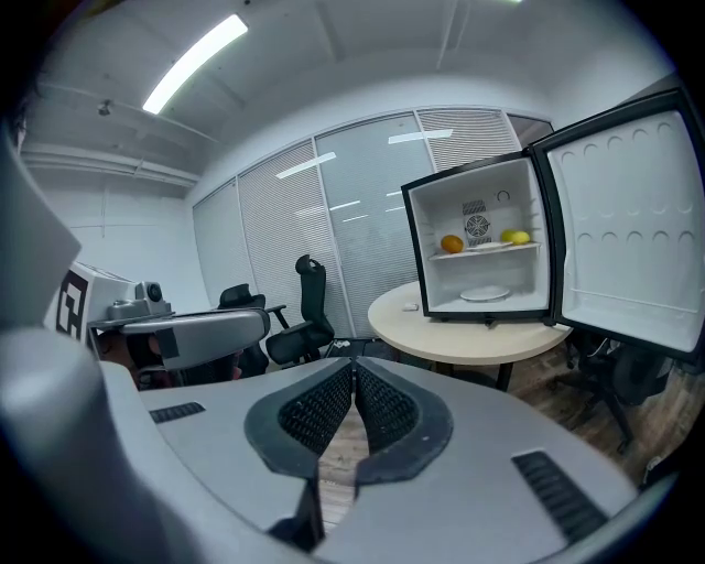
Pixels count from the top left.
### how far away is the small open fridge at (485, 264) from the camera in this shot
about 1.8 feet

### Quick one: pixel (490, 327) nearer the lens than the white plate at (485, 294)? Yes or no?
yes

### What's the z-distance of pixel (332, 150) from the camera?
about 4.7 feet

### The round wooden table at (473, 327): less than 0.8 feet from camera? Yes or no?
no

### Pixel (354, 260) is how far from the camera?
about 5.1 feet

